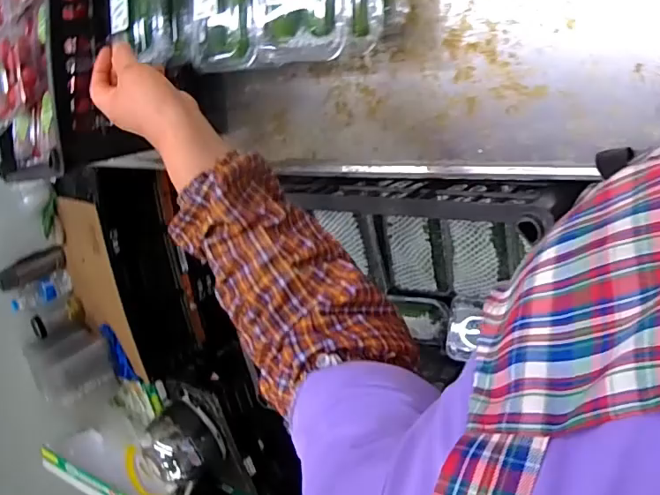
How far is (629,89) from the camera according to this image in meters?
0.43

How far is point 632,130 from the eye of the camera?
44.1 cm

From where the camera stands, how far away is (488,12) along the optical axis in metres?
0.49

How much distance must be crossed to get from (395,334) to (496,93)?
0.28 meters

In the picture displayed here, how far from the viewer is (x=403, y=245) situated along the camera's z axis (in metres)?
0.83

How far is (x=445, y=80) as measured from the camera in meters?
0.55

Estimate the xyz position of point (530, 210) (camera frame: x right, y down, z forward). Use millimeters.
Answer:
(176, -32, 451)

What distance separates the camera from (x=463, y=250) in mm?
757

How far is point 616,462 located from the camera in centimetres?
17.0

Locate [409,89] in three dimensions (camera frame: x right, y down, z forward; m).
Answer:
(0.084, -0.174, 0.578)

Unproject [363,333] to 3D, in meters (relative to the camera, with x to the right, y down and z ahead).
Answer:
(0.022, 0.061, 0.388)

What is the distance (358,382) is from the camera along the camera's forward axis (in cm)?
33.2

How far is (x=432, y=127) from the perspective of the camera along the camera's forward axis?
22.66 inches
